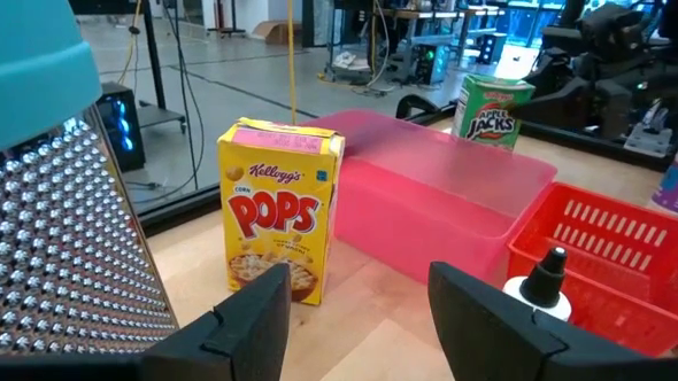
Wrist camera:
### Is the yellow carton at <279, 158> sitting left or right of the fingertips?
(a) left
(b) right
(a) left

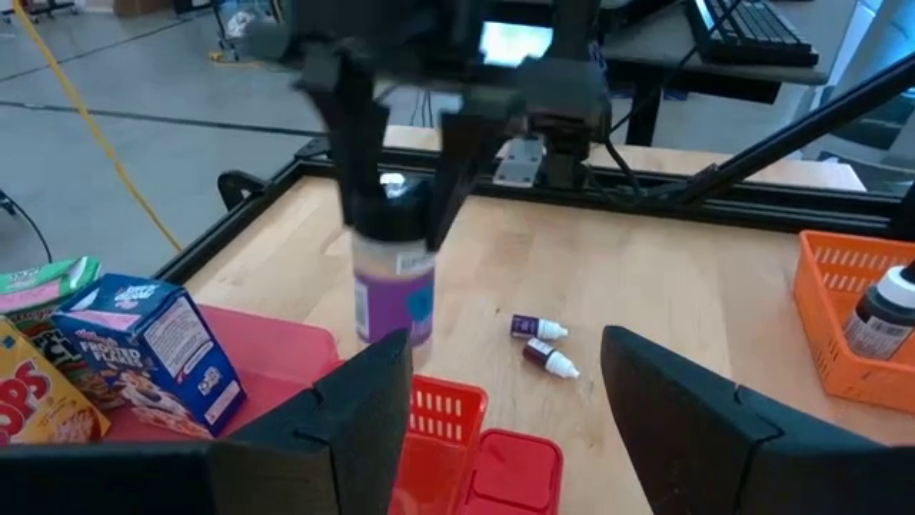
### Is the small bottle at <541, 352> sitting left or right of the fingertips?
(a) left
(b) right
(b) right

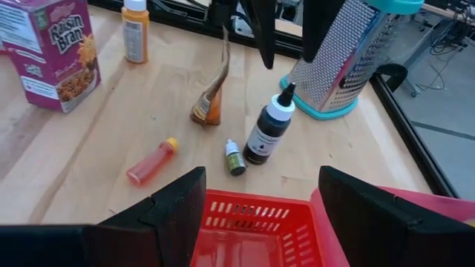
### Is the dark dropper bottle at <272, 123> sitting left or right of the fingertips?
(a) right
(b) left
(a) right

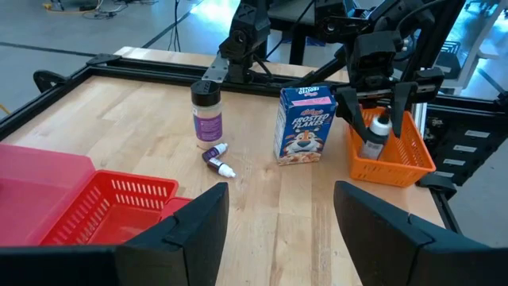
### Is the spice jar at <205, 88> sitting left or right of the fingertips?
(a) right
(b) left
(b) left

